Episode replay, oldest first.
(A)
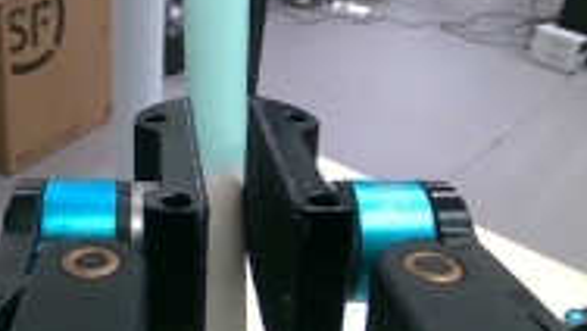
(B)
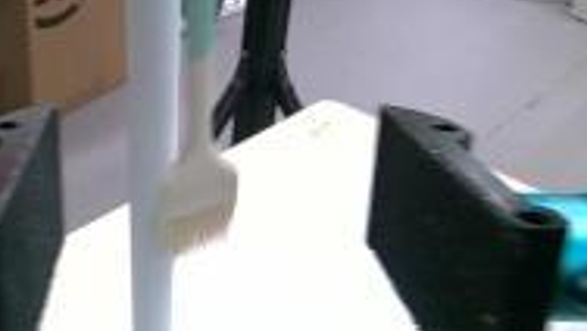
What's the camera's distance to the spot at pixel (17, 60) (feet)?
~5.8ft.
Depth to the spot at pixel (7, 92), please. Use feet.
~6.0ft.
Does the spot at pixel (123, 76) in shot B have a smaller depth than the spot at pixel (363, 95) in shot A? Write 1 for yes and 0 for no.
1
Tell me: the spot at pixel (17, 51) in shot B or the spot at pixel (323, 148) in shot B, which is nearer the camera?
The spot at pixel (323, 148) in shot B.
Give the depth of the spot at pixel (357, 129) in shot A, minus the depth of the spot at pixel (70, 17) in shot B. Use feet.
2.4ft.
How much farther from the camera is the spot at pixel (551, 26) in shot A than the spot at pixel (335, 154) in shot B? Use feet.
8.5ft.
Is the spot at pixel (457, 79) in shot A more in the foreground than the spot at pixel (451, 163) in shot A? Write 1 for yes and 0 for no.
0
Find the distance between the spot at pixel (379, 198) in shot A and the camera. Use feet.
~0.3ft.
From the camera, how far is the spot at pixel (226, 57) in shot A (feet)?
~0.4ft.
